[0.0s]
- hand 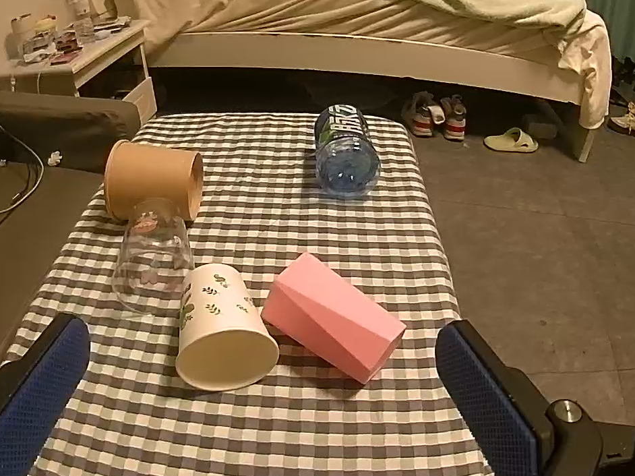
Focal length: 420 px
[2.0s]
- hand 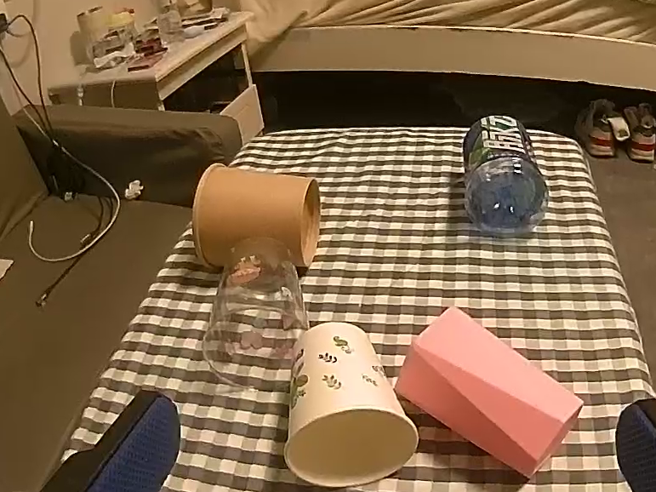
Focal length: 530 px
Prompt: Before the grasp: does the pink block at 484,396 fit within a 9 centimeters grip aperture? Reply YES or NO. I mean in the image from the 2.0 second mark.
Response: YES.

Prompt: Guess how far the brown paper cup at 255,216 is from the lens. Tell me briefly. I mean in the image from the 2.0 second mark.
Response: 39.0 centimeters, roughly.

